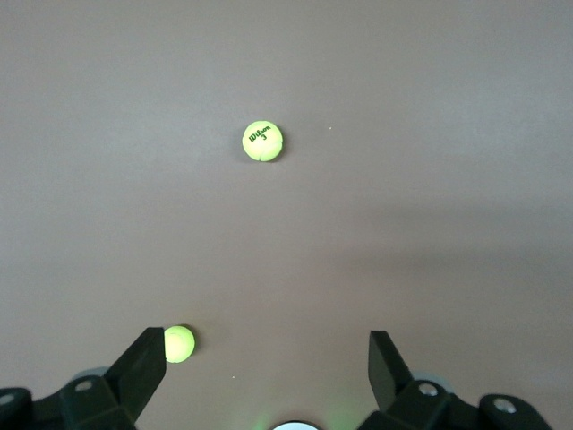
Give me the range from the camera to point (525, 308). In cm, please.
I'd say 66.2 centimeters.

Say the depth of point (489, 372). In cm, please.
Depth: 68.3 centimeters.

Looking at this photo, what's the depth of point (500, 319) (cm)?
Maybe 66.7 centimeters.

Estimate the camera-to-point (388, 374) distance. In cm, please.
I'd estimate 12.0 centimeters.

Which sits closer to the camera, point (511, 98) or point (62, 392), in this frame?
point (62, 392)

